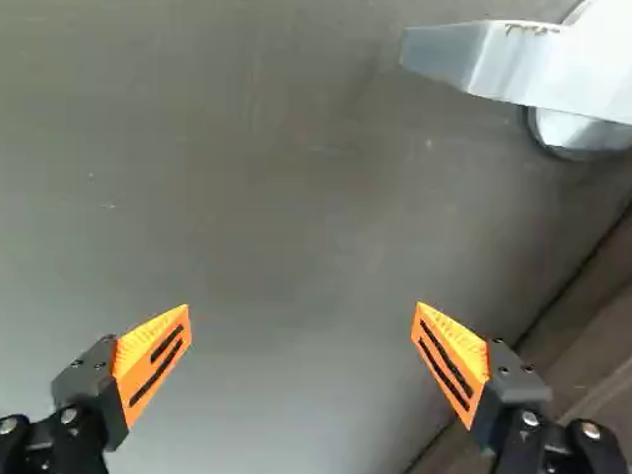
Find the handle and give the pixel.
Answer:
[560,65]

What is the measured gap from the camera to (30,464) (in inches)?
3.60

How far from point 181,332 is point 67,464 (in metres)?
0.082

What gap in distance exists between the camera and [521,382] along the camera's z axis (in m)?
0.114

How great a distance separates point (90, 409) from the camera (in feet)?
0.330

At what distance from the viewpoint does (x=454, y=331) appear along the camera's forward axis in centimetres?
15.1

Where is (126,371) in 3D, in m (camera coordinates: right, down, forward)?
(-0.078, 0.055, 0.116)

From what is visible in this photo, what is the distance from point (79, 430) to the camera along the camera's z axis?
9.1cm

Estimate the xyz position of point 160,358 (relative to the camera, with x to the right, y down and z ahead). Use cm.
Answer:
(-7.9, 6.2, 14.4)

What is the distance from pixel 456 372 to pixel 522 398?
0.027 meters

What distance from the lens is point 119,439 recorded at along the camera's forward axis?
0.110 meters

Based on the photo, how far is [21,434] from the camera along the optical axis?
89 mm

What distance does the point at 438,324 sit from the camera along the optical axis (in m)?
0.158
